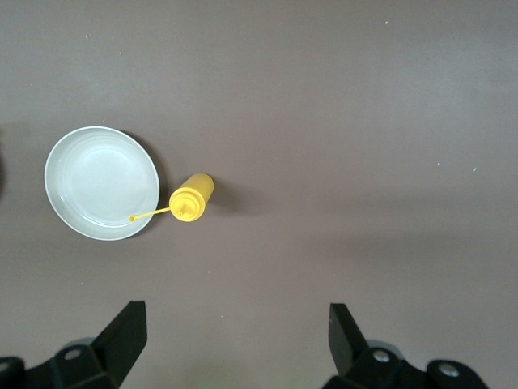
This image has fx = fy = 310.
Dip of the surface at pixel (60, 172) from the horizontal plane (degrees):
26
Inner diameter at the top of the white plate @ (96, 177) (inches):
7.3
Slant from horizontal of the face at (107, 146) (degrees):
11
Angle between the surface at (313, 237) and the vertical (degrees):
90
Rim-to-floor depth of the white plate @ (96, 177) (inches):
0.7
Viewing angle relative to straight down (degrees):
12
